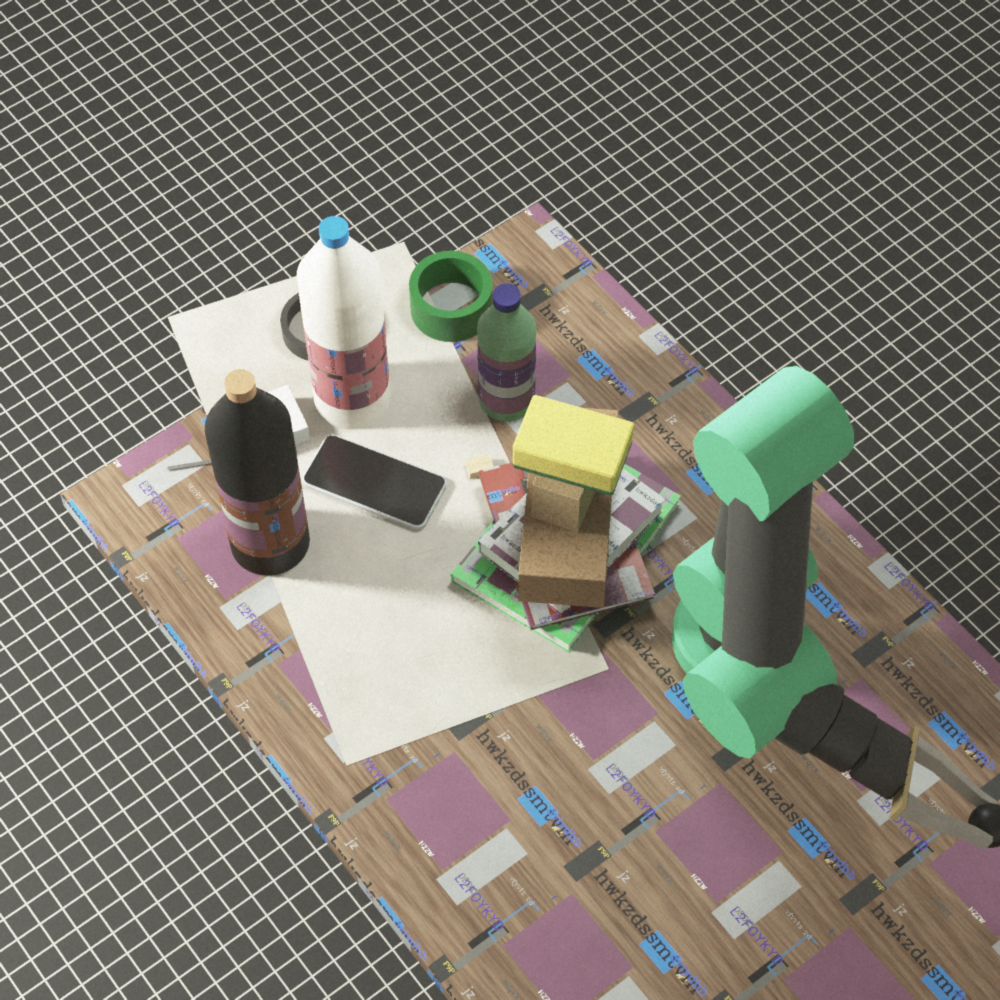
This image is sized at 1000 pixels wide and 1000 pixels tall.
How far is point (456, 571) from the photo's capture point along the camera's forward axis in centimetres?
230.5

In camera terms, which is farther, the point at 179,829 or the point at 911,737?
the point at 179,829

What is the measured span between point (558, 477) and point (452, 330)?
1.181 ft

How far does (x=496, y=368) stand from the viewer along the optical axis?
2.340 m

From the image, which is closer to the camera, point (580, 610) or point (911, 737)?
point (911, 737)

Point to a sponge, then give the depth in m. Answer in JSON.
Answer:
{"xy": [572, 445], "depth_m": 2.153}

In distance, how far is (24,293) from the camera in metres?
3.440

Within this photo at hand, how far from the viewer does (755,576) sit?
1949mm

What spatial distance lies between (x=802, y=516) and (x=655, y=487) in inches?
17.15

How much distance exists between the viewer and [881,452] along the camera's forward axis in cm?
327.7

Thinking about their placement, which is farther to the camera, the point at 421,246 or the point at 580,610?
the point at 421,246

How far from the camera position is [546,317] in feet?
8.213

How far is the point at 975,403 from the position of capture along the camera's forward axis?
10.902 feet

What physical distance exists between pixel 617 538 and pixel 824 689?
0.363 m

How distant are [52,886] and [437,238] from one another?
48.50 inches

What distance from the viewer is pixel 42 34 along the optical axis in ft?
12.244

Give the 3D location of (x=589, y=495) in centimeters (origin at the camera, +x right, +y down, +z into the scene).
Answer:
(9.3, -0.5, 221.5)

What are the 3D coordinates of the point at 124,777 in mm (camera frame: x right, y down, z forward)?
(-530, 391, 3000)
